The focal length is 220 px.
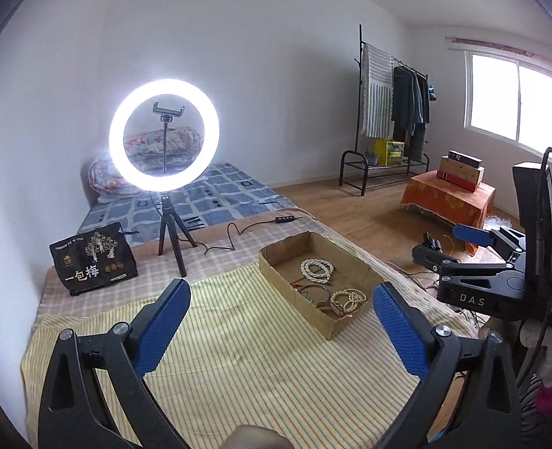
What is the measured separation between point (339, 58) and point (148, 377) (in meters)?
2.63

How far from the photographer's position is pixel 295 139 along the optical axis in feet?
6.53

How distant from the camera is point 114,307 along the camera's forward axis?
15.57 inches

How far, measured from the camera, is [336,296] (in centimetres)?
45.8

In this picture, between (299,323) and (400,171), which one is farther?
(400,171)

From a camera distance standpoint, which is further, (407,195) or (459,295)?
(407,195)

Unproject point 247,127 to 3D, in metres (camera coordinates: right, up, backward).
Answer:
(-0.238, 0.804, -1.735)

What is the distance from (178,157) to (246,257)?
2.729ft

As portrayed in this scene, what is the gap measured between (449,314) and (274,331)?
39.8 centimetres

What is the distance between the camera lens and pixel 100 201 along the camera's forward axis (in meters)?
0.96

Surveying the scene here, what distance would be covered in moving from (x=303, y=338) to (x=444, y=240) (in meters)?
1.43

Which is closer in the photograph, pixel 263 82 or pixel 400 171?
pixel 263 82

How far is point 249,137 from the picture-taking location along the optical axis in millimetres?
1780

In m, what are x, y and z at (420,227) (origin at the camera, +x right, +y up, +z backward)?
(1.072, -0.029, -1.416)

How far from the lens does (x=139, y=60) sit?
1069 millimetres

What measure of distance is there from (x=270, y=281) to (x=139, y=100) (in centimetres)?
49.5

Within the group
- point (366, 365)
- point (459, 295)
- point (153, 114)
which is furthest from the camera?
point (153, 114)

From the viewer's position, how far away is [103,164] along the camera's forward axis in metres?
0.90

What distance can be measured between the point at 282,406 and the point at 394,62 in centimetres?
278.0

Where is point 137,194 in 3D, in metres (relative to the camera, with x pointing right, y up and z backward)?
(-0.777, 0.163, -1.081)

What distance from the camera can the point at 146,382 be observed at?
0.26 metres

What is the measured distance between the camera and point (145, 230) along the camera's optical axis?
28.78 inches

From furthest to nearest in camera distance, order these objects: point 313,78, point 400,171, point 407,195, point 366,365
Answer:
1. point 400,171
2. point 313,78
3. point 407,195
4. point 366,365
